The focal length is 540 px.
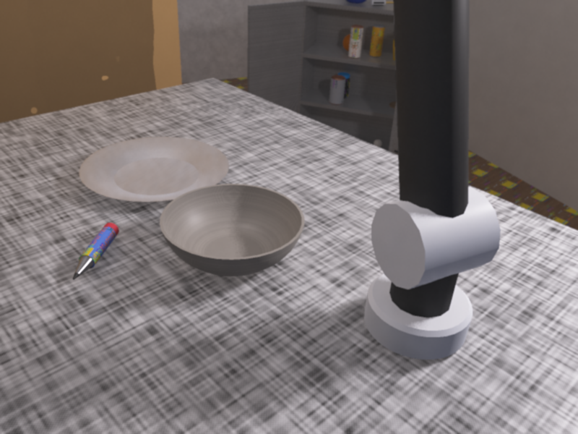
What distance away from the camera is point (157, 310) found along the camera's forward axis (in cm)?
52.5

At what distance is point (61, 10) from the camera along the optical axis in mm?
1031

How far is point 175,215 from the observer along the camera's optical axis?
610 millimetres

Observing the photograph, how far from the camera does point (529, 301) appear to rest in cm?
56.3

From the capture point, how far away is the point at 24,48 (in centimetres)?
101.2

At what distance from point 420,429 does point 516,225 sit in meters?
0.366

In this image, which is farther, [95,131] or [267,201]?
[95,131]

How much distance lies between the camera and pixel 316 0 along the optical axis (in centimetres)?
232.9

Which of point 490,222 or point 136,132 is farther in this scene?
point 136,132

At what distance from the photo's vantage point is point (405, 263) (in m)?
0.448

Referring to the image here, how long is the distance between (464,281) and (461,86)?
9.86 inches

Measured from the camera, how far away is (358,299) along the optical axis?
55.5 cm

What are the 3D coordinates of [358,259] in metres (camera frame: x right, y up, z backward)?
(0.079, -0.048, -0.614)

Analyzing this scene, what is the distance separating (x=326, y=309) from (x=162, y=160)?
0.384 m

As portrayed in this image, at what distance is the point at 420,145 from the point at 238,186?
0.278 metres

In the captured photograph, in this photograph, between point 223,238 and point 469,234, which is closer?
point 469,234

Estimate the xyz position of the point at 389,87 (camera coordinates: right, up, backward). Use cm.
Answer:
(47.6, 61.4, -257.4)

